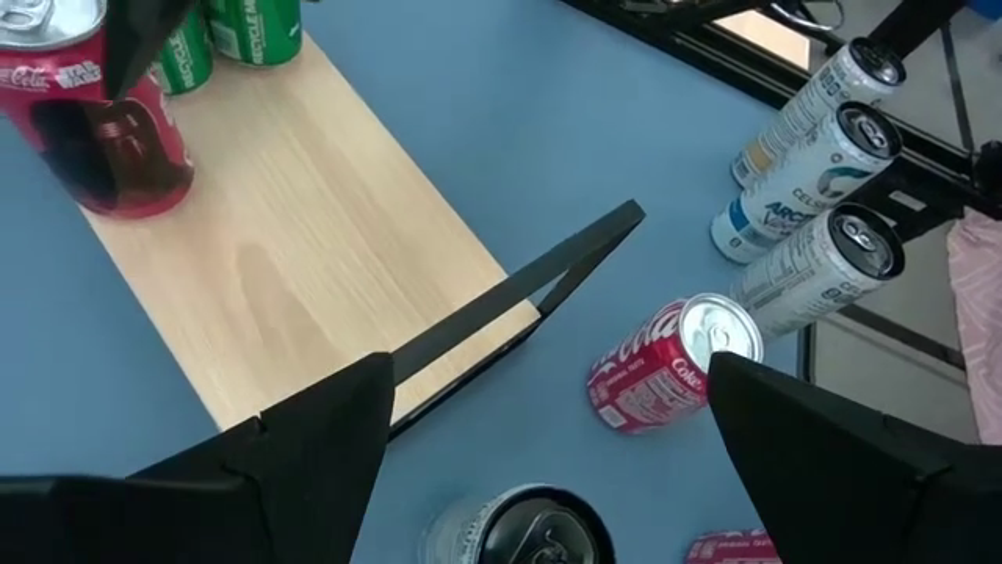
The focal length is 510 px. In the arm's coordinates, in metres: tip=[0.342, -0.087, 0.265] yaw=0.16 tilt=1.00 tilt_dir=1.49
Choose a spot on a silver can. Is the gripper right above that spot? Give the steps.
Silver can: at (517, 530)
Going straight down, the gripper lands at: (381, 540)
Gap right in the picture ≈ 0.028 m
Gap up in the picture ≈ -0.015 m
Picture right, in the arm's axes = (cos(yaw), sin(yaw)) = (cos(0.16), sin(0.16)) = (0.987, 0.159)
Picture up, in the arm's axes = (-sin(yaw), cos(yaw)) = (-0.159, 0.987)
Move = gap right × picture right + gap up × picture up = 0.028 × (0.987, 0.159) + (-0.015) × (-0.159, 0.987) = (0.030, -0.010) m
Target = tip + move = (0.342, -0.087) + (0.030, -0.010) = (0.372, -0.097) m
Length of the move = √(0.030² + (-0.010)²) = 0.032 m
Lined up (within 0.02 m)? 0.032 ≥ 0.02, so no
